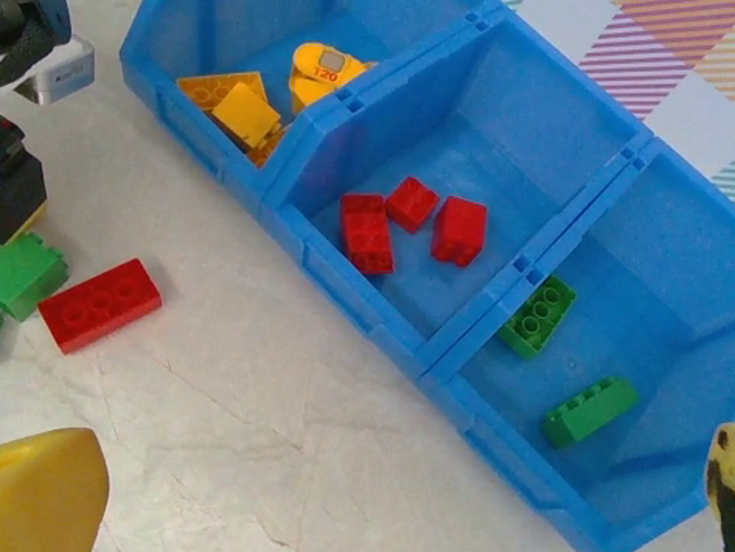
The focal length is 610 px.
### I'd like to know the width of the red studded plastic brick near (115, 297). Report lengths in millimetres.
Approximately 35 mm

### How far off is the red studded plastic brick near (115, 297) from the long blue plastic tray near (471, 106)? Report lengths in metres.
Approximately 0.325 m

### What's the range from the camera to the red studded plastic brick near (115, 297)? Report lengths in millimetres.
Approximately 379 mm

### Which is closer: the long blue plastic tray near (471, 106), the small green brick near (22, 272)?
The small green brick

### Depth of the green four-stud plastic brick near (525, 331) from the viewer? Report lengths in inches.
Approximately 17.3 in

